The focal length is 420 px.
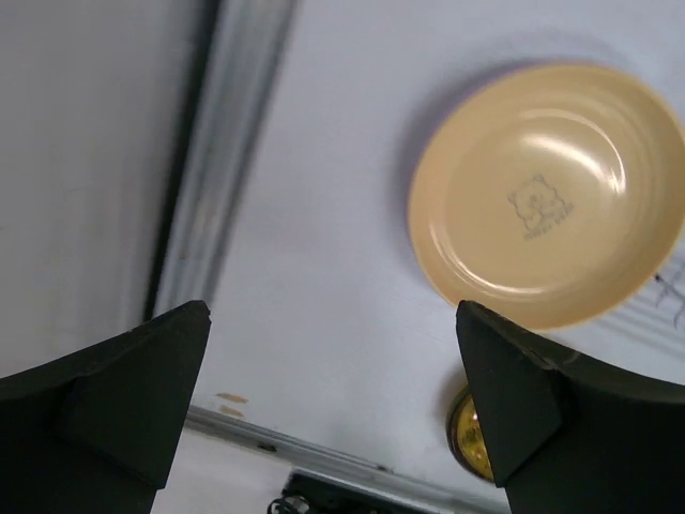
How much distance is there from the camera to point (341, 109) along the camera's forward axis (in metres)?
0.319

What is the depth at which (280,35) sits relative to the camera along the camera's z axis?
0.306 m

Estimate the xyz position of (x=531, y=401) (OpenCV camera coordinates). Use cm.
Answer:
(3.9, 2.9, 8.7)

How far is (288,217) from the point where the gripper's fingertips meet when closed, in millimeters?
217

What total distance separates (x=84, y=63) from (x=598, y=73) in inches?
14.90

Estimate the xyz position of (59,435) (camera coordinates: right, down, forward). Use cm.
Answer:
(-5.0, 3.0, 7.3)

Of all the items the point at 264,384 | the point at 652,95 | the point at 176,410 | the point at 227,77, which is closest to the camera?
the point at 176,410

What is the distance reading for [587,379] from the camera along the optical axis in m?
0.075

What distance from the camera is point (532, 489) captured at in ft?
0.289

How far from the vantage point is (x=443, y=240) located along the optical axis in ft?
1.158

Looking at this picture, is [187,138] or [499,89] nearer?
[499,89]

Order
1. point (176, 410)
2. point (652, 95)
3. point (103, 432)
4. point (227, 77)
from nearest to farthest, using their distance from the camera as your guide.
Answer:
point (103, 432) → point (176, 410) → point (652, 95) → point (227, 77)

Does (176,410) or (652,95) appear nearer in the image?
(176,410)

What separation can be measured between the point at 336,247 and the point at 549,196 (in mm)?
180

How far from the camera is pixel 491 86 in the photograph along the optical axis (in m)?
0.293

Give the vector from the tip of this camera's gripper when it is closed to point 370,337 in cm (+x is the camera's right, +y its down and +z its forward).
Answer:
(3.0, 5.5, 24.8)

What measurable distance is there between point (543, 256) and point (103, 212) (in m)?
0.388

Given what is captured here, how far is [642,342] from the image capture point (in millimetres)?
386

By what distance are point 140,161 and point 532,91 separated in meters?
0.323

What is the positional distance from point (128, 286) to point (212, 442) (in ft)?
0.627

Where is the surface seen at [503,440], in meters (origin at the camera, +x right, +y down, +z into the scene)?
(0.039, 0.044, 0.103)

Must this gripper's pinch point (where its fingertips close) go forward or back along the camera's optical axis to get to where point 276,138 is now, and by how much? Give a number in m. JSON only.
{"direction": "forward", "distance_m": 0.181}

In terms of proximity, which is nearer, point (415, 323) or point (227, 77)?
point (227, 77)

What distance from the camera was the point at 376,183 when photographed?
340mm

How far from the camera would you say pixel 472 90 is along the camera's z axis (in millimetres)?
309

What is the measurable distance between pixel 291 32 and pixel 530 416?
30.2 cm

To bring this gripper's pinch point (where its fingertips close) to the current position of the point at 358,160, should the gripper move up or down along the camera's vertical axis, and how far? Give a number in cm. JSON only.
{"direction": "up", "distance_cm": 9.8}
